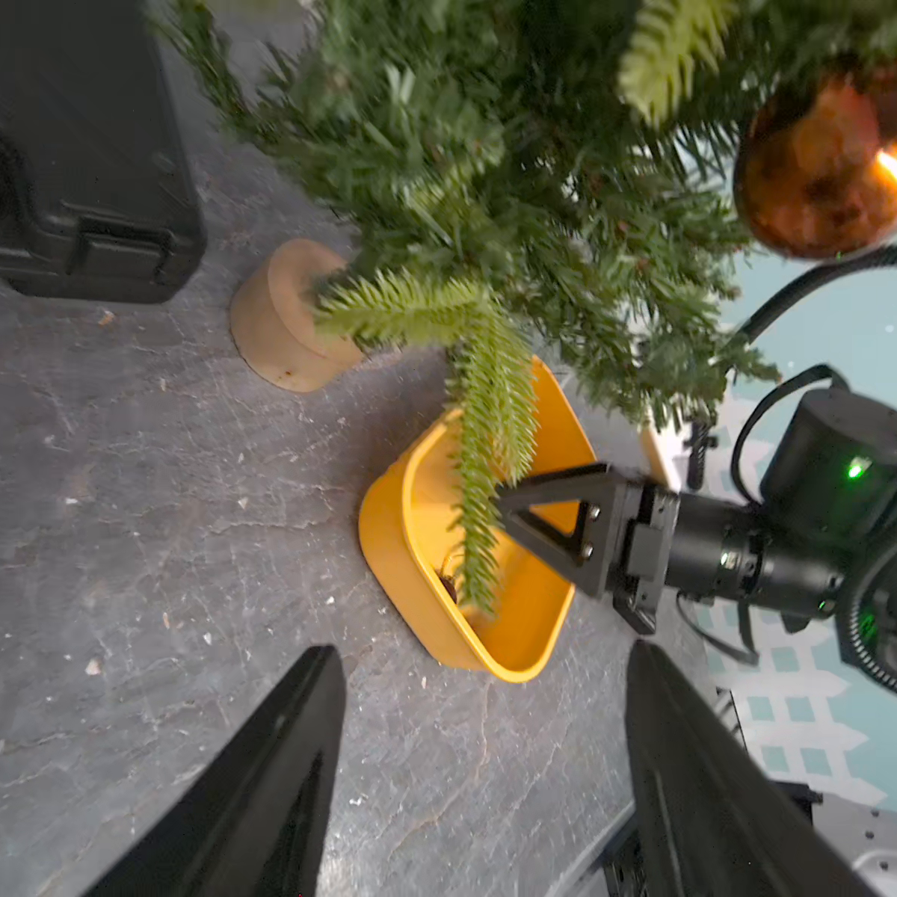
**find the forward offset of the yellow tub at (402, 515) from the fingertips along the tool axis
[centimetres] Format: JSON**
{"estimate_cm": 17.6}

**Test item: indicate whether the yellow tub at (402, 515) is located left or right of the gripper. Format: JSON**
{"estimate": "left"}

